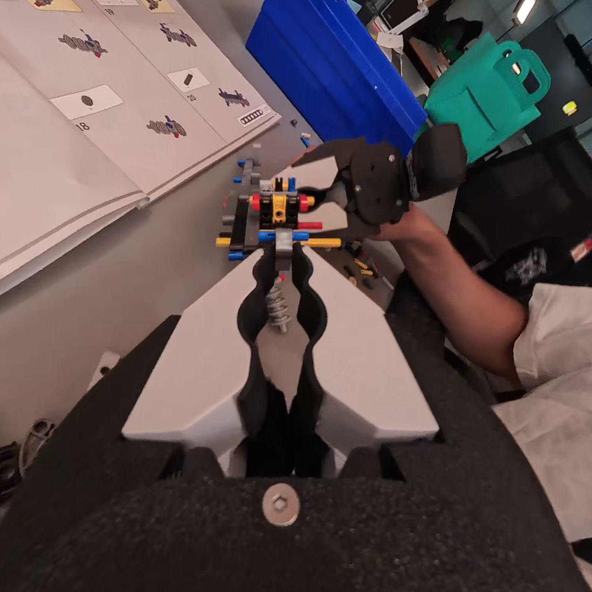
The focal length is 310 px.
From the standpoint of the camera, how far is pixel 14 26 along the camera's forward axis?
0.210 m

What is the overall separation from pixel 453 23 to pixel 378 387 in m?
5.295

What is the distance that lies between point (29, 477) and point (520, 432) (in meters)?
0.404

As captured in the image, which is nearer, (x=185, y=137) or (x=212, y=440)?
(x=212, y=440)

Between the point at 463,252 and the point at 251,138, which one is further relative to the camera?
the point at 463,252

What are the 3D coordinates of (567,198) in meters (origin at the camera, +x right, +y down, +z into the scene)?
(0.918, -0.334, 1.083)

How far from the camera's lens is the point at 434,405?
7.1 centimetres

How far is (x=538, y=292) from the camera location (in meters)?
0.414

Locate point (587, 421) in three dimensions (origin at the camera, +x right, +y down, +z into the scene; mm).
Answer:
(268, 115, 301)

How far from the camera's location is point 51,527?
5.0cm

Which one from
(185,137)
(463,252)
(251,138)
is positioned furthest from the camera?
(463,252)

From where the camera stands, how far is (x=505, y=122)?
110.5 cm

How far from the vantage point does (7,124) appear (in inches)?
6.93

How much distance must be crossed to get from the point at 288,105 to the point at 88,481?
0.508 metres

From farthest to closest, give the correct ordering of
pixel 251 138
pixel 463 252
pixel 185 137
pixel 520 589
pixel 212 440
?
pixel 463 252
pixel 251 138
pixel 185 137
pixel 212 440
pixel 520 589

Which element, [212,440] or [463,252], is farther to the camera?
[463,252]

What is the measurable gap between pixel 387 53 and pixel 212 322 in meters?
1.457

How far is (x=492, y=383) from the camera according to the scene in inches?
22.04

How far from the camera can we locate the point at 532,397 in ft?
1.189

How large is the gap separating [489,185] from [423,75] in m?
1.612

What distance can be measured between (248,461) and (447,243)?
1.073ft

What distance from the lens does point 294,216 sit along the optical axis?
166mm

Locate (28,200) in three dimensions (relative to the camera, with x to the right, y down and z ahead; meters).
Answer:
(-0.147, -0.053, 0.165)
